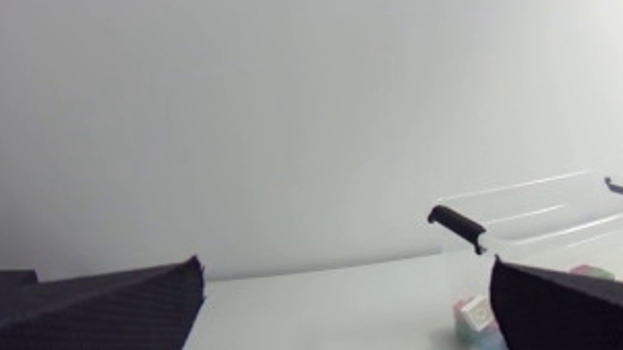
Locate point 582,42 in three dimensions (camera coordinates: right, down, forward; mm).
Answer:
(537, -260, 794)

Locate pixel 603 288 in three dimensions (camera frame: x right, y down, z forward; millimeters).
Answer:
(49, 20, 66)

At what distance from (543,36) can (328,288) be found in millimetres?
614

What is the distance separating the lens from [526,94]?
81.0cm

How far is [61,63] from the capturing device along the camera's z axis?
76.1cm

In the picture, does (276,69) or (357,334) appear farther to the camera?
(276,69)

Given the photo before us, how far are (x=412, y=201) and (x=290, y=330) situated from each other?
34.0 cm

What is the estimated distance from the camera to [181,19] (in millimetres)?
759

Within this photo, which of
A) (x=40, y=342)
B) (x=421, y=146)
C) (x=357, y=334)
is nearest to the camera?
(x=40, y=342)

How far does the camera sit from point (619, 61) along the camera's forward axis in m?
0.804

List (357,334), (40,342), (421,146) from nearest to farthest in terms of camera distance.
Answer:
(40,342) < (357,334) < (421,146)

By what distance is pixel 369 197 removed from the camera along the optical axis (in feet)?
2.734

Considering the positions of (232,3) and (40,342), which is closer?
(40,342)

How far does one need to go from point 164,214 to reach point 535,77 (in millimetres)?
736

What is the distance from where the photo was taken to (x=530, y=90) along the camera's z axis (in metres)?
0.809

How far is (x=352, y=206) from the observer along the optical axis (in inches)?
32.87

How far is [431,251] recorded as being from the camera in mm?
859

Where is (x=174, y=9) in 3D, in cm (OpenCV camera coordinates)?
(-24.0, -28.3, 75.4)

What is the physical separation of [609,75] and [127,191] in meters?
0.975

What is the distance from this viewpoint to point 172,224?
2.714 feet

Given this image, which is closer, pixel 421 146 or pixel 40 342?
pixel 40 342

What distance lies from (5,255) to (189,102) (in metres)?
0.528

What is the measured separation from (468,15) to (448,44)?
69mm
